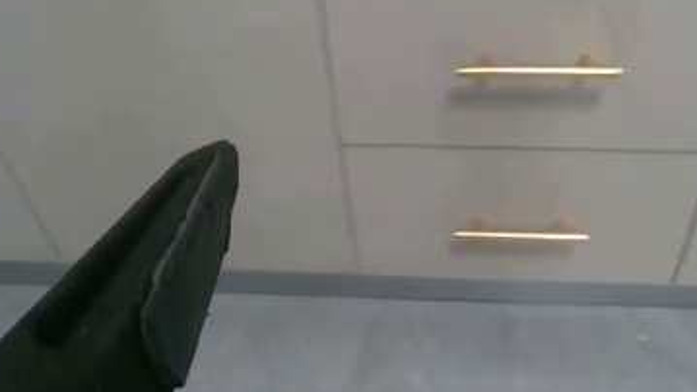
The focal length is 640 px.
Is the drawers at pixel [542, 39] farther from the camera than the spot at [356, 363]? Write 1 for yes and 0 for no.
0

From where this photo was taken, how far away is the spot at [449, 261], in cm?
76.9 cm

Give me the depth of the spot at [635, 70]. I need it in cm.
56.4 cm

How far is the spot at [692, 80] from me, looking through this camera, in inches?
22.1 in

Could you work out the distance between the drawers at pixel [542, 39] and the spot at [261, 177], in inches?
13.5 in

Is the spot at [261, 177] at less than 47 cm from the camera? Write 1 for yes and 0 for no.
0

